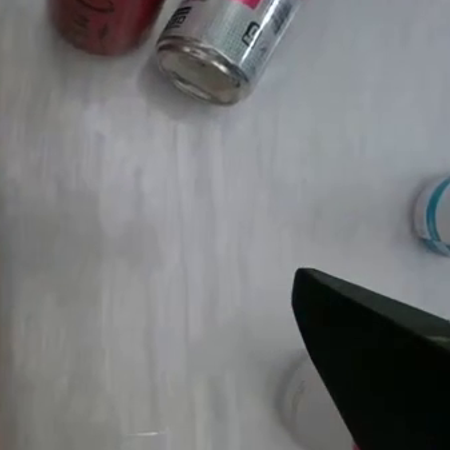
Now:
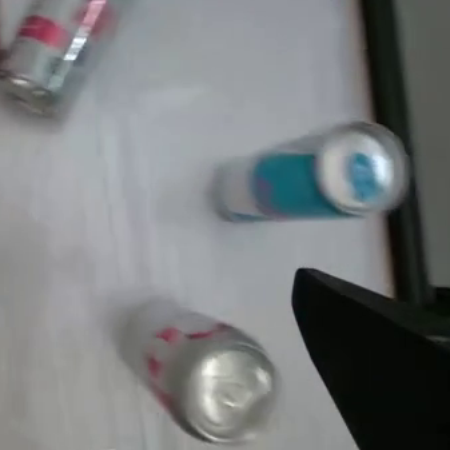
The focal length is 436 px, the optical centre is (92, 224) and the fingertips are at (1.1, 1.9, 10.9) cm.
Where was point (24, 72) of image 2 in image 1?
[204, 40]
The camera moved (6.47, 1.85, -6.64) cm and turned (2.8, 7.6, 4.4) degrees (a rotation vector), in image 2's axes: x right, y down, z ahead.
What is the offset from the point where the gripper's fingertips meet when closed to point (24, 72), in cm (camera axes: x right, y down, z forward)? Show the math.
Same point in image 1: (204, 40)
Lens distortion: small
With the camera's turn undone = (204, 40) rotated by (-2.8, -7.6, -4.4) degrees = (130, 63)
Shift in x = 130 - 24 = 106 px
Pixels from centre = 130 - 92 = 38 px
Depth = (focal length · move right - pixels from centre · move ahead) / shift = (436 · 6.47 - 38 · (-6.64)) / 106 = (2820.92 - (-252.32)) / 106 = 3073.24 / 106 = 29.0 cm
Right of the camera = (x - centre x) · depth / focal length = (24 - 92) · 29.0 / 436 = -4.5 cm
Down from the camera = (y - centre y) · depth / focal length = (72 - 224) · 29.0 / 436 = -10.1 cm
From the fingertips = (right, down, depth) - fingertips = (-4.5, -10.1, 29.0) - (1.1, 1.9, 10.9) = (-5.6, -12.0, 18.1) cm
Between the fingers? no
